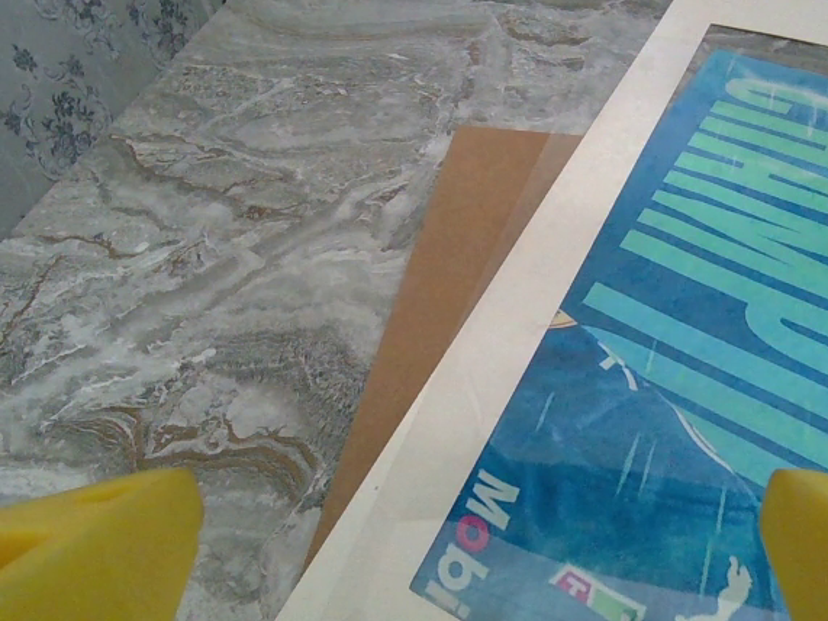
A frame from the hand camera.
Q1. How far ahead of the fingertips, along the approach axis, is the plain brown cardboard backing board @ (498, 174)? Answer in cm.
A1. 16.1

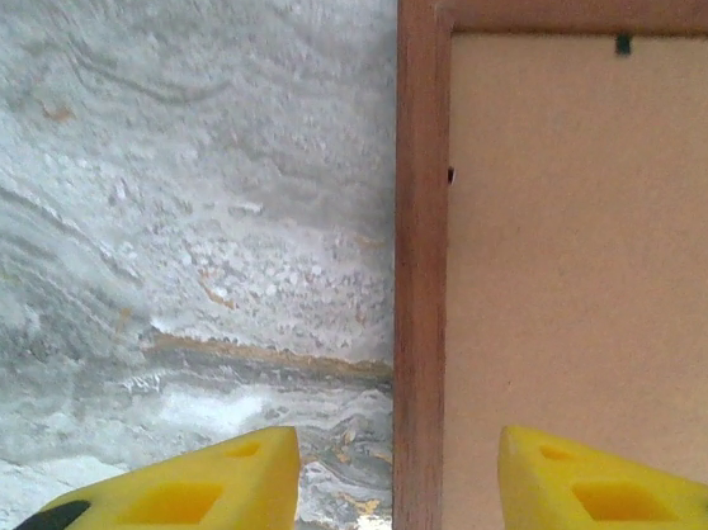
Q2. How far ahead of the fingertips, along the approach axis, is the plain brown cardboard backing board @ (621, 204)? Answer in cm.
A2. 8.3

